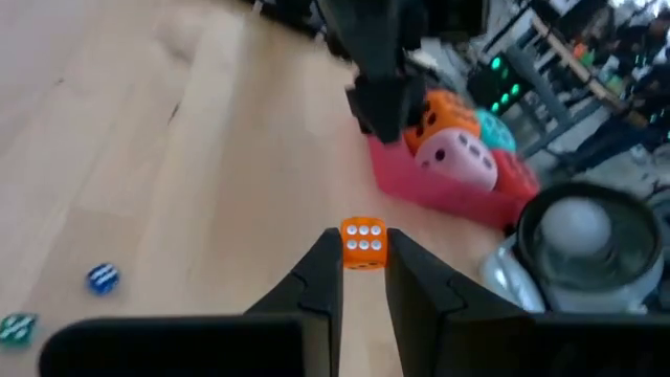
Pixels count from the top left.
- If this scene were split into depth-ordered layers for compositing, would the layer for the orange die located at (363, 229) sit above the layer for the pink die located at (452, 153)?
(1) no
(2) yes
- (2) yes
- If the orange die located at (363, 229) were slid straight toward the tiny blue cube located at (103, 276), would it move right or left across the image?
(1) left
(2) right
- (1) left
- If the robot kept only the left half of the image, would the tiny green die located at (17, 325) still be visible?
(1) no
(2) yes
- (2) yes
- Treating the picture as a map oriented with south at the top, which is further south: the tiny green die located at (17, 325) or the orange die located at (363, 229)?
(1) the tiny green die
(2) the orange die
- (2) the orange die
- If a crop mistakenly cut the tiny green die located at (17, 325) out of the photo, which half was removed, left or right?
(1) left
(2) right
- (1) left
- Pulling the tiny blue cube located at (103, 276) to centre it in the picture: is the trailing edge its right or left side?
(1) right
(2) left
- (2) left
